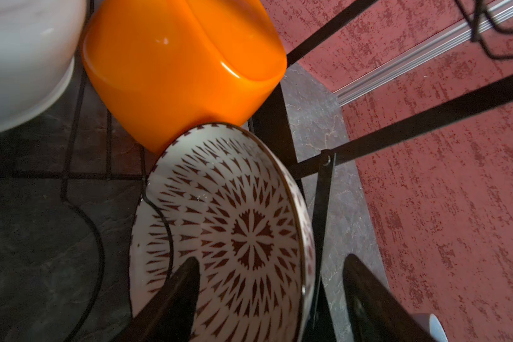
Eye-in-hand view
Q: The orange bowl at <180, 54> stays where it is. Does the red-patterned bowl at <232, 235> need to move up or down in the image to get there?
(a) down (b) up
A: b
Q: Tell me: which way should the gripper move sideways to avoid the red-patterned bowl at <232, 235>, left or right?
(a) right (b) left
A: a
Q: Tell me: which way should the gripper move sideways to line up with the orange bowl at <180, 54>, left or right?
(a) right (b) left
A: b
Q: gripper goes 0.021 m forward, fingertips short of the orange bowl at <180, 54>?
(a) Yes (b) No
A: a
